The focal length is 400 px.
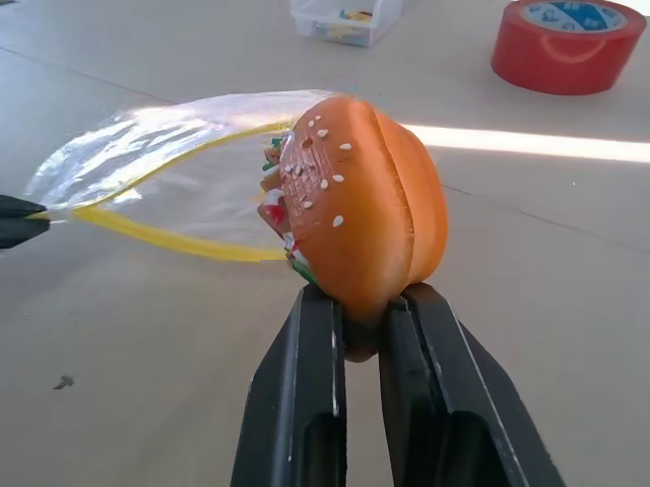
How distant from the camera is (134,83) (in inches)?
14.77

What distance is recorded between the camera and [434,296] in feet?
0.245

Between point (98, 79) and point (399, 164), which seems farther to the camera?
point (98, 79)

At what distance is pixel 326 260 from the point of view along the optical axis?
0.075 metres

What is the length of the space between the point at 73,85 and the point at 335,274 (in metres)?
0.419

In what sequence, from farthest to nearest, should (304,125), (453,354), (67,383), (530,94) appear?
(530,94) → (67,383) → (304,125) → (453,354)

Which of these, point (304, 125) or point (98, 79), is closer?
point (304, 125)

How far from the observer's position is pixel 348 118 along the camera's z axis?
3.36 inches

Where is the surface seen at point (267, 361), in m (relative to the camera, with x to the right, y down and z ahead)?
(-0.008, 0.020, 0.066)

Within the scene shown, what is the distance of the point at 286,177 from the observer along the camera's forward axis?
93 mm

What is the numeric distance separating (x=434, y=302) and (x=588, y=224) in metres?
0.201

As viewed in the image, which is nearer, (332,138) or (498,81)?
(332,138)

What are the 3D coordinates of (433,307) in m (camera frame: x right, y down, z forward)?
(0.020, 0.012, 0.071)

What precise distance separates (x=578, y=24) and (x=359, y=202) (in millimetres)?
387

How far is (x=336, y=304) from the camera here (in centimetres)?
7.4

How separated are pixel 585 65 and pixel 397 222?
351mm

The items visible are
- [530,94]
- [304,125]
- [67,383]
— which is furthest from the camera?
[530,94]

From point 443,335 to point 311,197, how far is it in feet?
0.121

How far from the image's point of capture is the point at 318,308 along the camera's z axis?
0.072 metres

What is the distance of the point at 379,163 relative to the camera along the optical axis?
0.078 m

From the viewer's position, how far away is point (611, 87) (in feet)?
1.127

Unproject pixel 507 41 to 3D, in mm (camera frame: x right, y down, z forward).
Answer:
(167, -180, 351)
